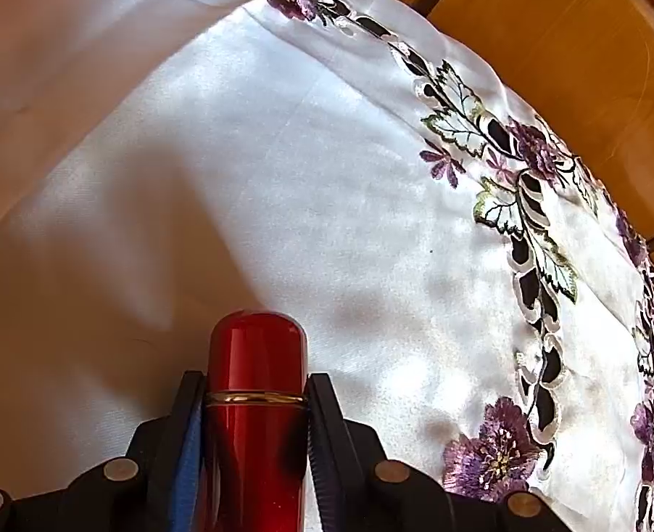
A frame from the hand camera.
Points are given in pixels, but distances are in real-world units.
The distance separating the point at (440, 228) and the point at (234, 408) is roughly 141mm.
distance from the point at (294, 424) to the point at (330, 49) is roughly 197mm
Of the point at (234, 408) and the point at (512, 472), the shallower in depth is the point at (234, 408).
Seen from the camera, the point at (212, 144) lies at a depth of 156mm.
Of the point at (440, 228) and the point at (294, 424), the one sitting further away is the point at (440, 228).
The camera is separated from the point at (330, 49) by 223mm.
